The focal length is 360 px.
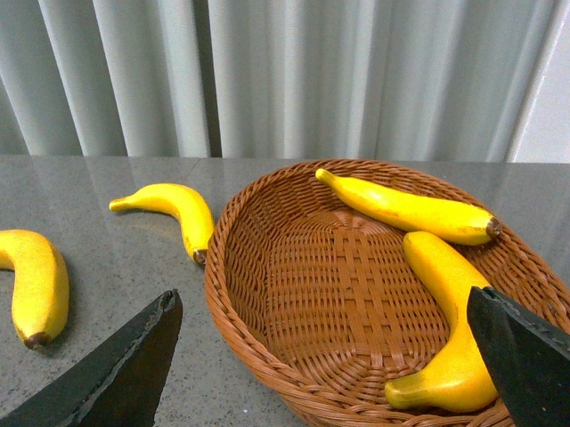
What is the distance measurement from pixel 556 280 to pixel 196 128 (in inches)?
21.94

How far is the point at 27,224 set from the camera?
43.7 centimetres

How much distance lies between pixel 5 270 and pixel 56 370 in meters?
0.16

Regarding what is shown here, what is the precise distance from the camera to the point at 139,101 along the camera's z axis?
618 millimetres

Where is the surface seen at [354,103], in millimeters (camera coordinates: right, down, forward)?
(119, -199, 616)

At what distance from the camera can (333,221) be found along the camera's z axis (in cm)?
42.5

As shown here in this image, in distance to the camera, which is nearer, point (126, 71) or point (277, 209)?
point (277, 209)

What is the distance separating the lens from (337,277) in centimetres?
33.4

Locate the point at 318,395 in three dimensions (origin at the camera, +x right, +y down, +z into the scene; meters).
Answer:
(0.016, 0.089, 0.176)

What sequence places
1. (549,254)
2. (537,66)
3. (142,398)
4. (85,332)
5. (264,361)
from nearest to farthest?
1. (142,398)
2. (264,361)
3. (85,332)
4. (549,254)
5. (537,66)

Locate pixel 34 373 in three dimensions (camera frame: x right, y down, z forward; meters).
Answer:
(-0.185, 0.114, 0.258)

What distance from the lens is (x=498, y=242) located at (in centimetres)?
30.7

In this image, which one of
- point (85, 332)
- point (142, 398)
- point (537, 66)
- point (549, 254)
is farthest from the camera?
point (537, 66)

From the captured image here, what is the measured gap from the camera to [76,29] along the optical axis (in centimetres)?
56.4

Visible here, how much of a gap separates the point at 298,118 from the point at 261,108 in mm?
74

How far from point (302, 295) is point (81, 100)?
544 mm

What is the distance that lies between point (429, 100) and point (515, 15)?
0.542ft

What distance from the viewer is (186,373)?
0.26 meters

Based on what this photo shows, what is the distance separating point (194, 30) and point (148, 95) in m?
0.15

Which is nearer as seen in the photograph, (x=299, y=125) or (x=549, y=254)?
(x=549, y=254)

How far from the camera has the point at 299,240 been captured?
0.39m

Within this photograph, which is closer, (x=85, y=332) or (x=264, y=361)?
(x=264, y=361)

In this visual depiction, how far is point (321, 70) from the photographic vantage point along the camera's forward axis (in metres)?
0.61
